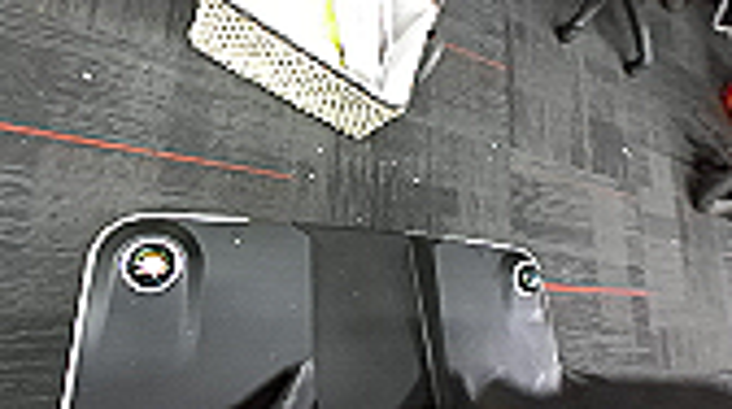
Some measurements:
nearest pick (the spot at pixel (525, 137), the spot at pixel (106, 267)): spot at pixel (106, 267)
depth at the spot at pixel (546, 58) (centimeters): 124.9
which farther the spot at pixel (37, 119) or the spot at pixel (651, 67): spot at pixel (651, 67)
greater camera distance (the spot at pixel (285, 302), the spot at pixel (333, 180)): spot at pixel (333, 180)
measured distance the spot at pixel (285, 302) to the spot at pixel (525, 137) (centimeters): 94.6
